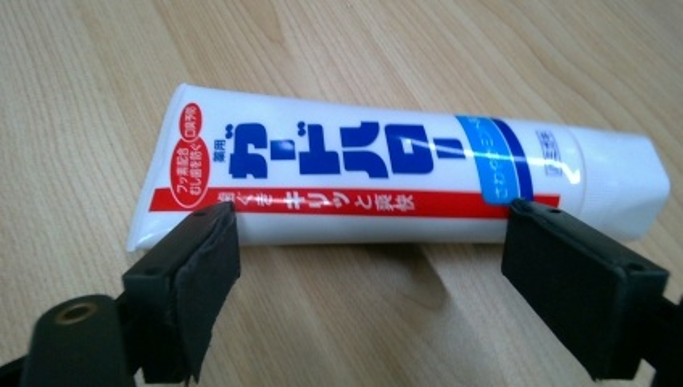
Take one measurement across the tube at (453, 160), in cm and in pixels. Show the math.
Actual size ≈ 14.7 cm
Opposite edges: (150, 167), (656, 156)
Size in pixels = √((656 − 150)² + (167 − 156)²) = 506 px
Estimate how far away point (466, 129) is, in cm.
9.6
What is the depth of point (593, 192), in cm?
9.8
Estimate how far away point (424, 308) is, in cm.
11.7
